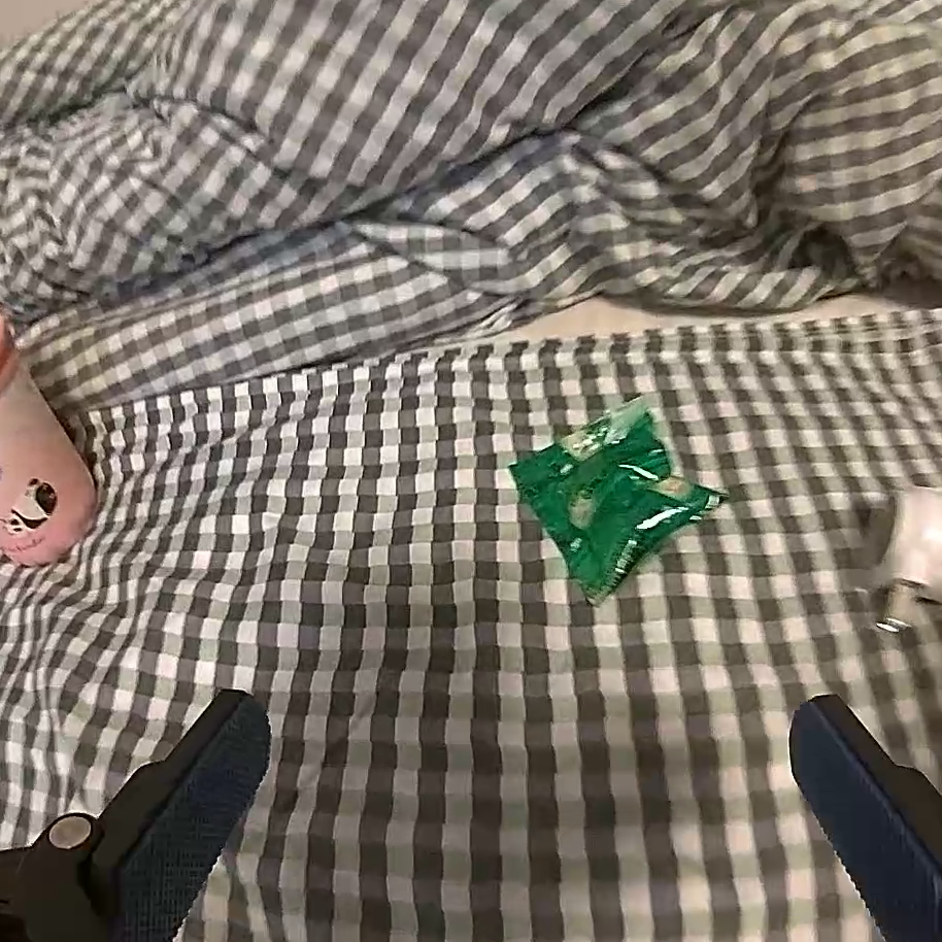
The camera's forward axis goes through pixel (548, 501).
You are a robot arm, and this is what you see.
Q: so where's the green foil packet relative to the camera? x, y, z please, in inches, axes x right, y down, z forward.
A: (1.3, -0.4, 10.2)
